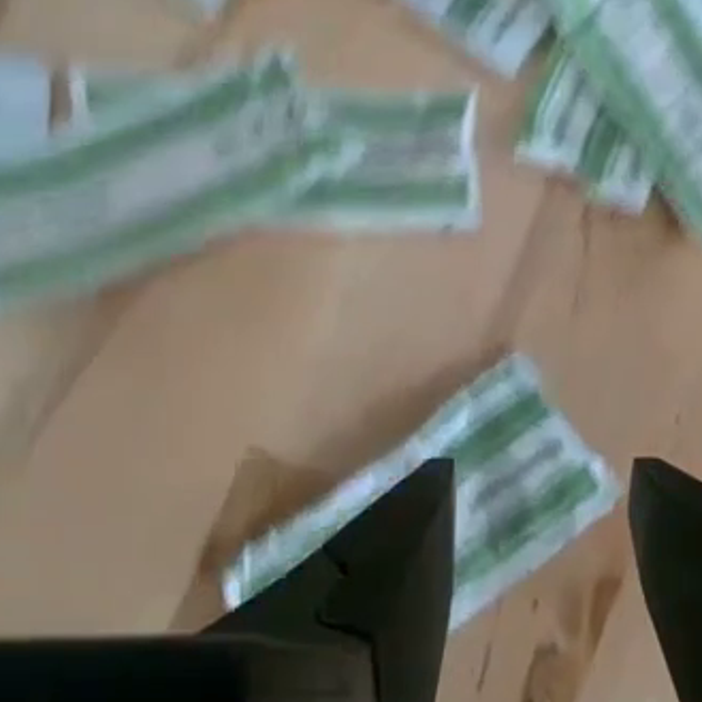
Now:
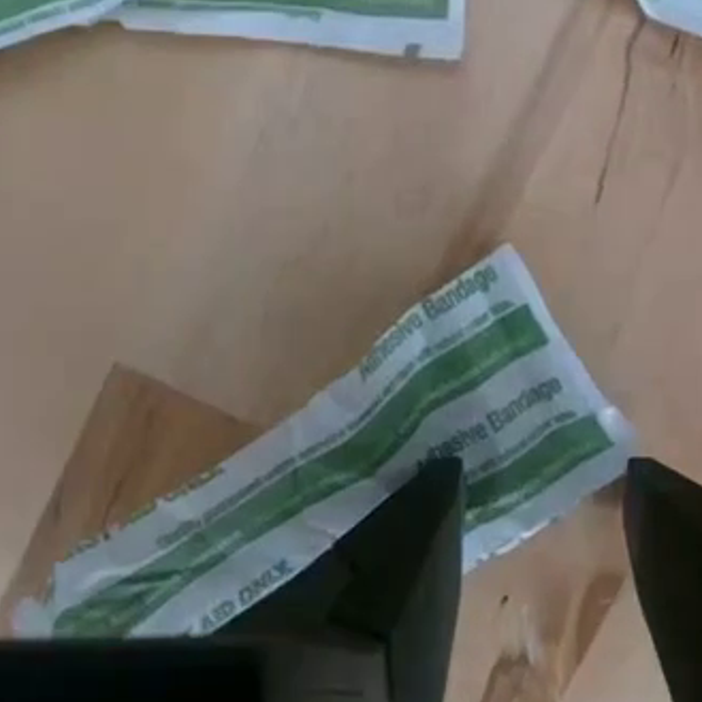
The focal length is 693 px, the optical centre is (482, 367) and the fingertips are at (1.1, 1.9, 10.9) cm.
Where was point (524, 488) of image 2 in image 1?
[545, 519]
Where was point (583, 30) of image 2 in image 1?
[552, 212]
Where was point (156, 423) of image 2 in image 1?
[280, 480]
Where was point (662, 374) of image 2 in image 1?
[629, 431]
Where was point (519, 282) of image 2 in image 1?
[528, 374]
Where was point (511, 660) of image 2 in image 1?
[544, 650]
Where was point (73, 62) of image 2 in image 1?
[229, 251]
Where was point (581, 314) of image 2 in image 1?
[570, 394]
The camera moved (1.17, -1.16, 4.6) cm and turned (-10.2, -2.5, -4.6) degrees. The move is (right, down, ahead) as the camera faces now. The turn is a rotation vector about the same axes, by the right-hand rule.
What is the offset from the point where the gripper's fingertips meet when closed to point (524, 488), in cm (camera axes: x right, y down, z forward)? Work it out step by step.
Same point in image 1: (545, 519)
Lens distortion: small
Without the rotation = (545, 519) rotated by (10.2, 2.5, 4.6) degrees = (567, 399)
Shift in y = 399 - 488 = -89 px
Pixels from centre = 399 - 367 = 32 px
Depth = (focal length * move down - pixels from centre * move ahead) / shift = (693 * (-1.16) - 32 * 4.6) / (-89) = (-803.88 - 147.2) / (-89) = -951.08 / (-89) = 10.7 cm
Right of the camera = (x - centre x) * depth / focal length = (524 - 482) * 10.7 / 693 = 0.6 cm
Down from the camera = (y - centre y) * depth / focal length = (488 - 367) * 10.7 / 693 = 1.9 cm
Offset = (right, down, depth) - fingertips = (0.6, 1.9, 10.7) - (1.1, 1.9, 10.9) = (-0.5, 0.0, -0.2) cm
Between the fingers? yes
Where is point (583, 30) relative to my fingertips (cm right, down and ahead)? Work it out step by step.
Same point in image 1: (552, 212)
Lens distortion: small
Without the rotation = (552, 212) rotated by (10.2, 2.5, 4.6) degrees = (606, 82)
Shift in y = 82 - 30 = 52 px
Pixels from centre = 82 - 367 = -285 px
Depth = (focal length * move down - pixels from centre * move ahead) / shift = (693 * (-1.16) - (-285) * 4.6) / 52 = (-803.88 - (-1311)) / 52 = 507.12 / 52 = 9.8 cm
Right of the camera = (x - centre x) * depth / focal length = (583 - 482) * 9.8 / 693 = 1.4 cm
Down from the camera = (y - centre y) * depth / focal length = (30 - 367) * 9.8 / 693 = -4.8 cm
Offset = (right, down, depth) - fingertips = (1.4, -4.8, 9.8) - (1.1, 1.9, 10.9) = (0.3, -6.7, -1.1) cm
Between the fingers? no
